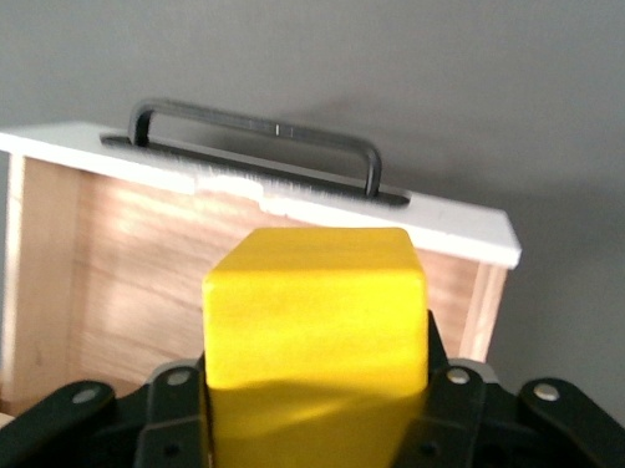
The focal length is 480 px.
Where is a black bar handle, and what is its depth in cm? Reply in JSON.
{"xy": [172, 107], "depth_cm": 31.3}
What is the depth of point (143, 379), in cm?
38.7
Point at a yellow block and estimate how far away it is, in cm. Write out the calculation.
Pixel: (316, 327)
Endpoints: (206, 347), (426, 347)
Size in pixels = 426 - 206 = 220 px
Actual size ≈ 4.8 cm
Distance from the camera = focal length × actual size / size in pixels = 480 × 4.8 / 220 = 10.5 cm
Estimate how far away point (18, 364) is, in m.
0.343
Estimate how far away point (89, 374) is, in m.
0.396
